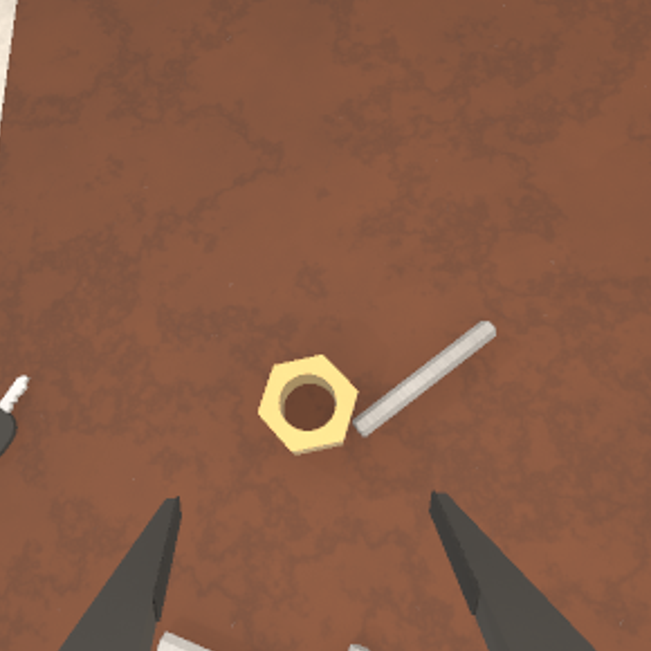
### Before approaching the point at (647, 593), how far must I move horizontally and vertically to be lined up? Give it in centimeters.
Jog 14.1 cm to the right and 6.9 cm down.

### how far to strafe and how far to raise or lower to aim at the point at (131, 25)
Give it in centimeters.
9.3 cm to the left and 15.4 cm up.

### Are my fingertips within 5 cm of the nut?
No.

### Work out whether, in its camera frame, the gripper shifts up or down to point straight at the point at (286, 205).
Up in the wrist-cam view.

